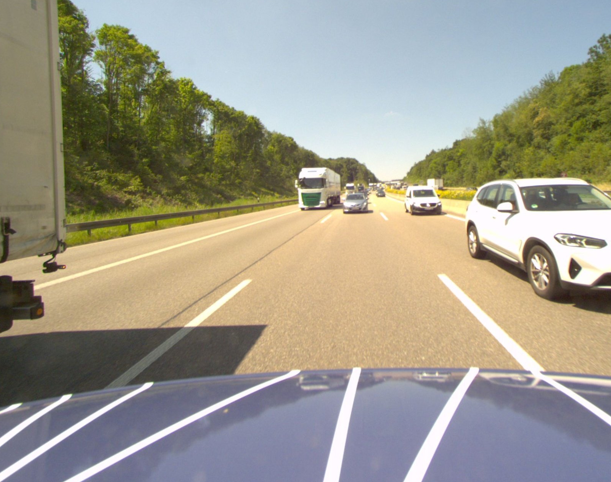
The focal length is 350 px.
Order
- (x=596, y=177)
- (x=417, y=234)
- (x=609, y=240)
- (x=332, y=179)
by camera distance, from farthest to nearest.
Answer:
1. (x=596, y=177)
2. (x=332, y=179)
3. (x=417, y=234)
4. (x=609, y=240)

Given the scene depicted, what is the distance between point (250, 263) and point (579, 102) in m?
80.8

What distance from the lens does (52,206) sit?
159 inches

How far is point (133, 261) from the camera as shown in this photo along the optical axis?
10.3 meters

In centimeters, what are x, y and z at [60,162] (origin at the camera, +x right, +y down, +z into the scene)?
(-257, -86, 408)

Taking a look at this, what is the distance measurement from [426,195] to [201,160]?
221ft

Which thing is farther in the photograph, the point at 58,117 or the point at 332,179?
the point at 332,179

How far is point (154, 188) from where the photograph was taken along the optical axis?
52.9 m

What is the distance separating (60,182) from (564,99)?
3301 inches

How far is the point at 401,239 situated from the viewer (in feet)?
37.5

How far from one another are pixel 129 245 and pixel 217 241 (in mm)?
3104

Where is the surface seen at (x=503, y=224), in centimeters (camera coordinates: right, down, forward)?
(348, -26, 564)

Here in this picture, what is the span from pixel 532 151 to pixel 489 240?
77877 mm

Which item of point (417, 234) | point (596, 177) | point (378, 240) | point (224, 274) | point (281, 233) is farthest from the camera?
point (596, 177)

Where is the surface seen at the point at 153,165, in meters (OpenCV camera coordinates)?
(-22.69, -11.82, 56.32)

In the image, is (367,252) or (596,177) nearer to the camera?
(367,252)

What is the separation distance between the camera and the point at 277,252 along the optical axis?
10199 mm

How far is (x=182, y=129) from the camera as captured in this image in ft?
269

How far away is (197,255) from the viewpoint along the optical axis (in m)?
10.6

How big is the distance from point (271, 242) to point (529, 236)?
8728 millimetres

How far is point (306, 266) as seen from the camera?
8.05m

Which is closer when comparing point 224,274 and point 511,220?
point 511,220

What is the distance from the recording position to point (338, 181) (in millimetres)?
44220
